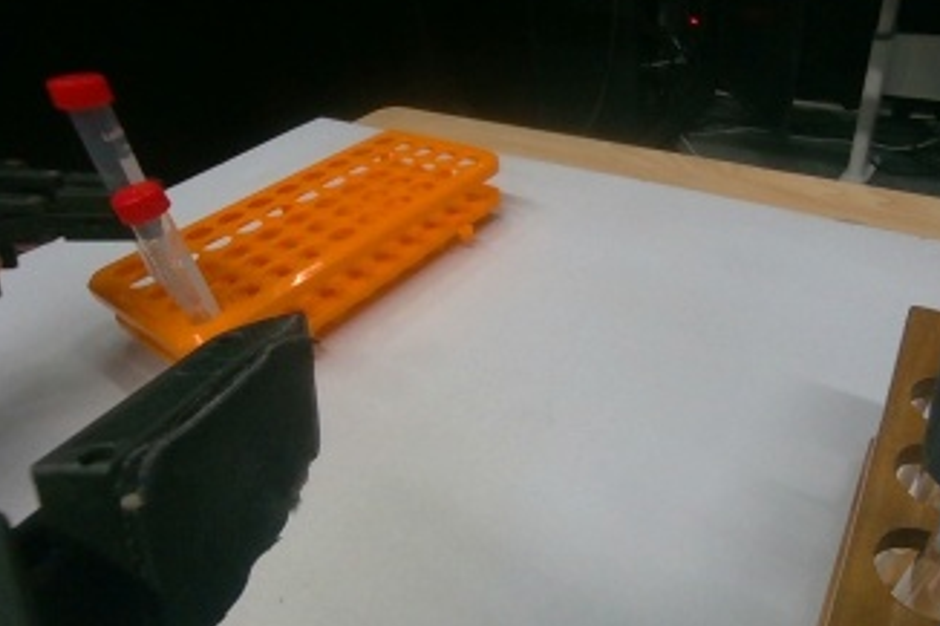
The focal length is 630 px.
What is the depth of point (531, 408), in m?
0.313
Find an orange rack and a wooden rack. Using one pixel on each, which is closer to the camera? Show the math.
Orange rack: pixel (335, 229), depth ≈ 38.3 cm
Wooden rack: pixel (892, 520), depth ≈ 15.3 cm
Compare the depths: 15.3 < 38.3
Answer: wooden rack
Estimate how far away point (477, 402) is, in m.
0.320
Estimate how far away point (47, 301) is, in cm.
43.9
